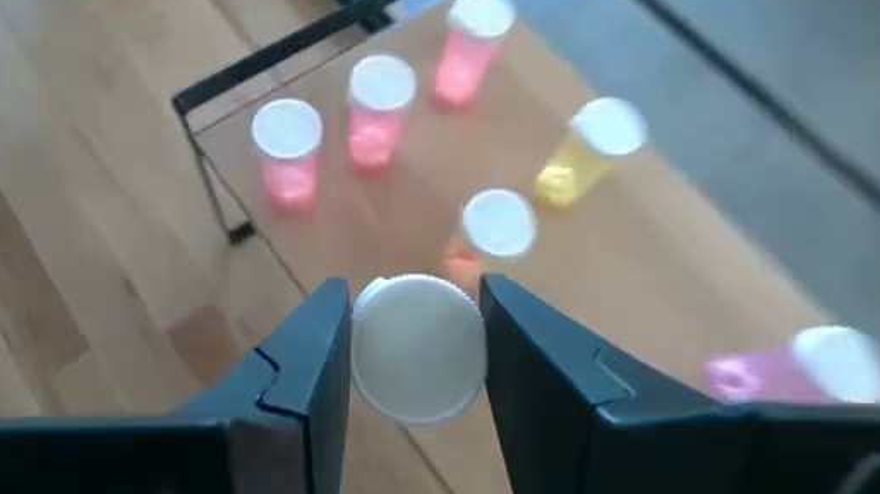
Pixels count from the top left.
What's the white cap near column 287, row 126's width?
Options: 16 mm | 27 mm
27 mm

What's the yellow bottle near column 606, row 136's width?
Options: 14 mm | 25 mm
25 mm

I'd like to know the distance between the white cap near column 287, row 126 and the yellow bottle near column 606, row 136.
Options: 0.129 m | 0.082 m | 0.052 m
0.129 m

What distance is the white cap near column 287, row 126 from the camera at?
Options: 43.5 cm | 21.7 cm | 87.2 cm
21.7 cm

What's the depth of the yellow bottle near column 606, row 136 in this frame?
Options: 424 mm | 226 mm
226 mm

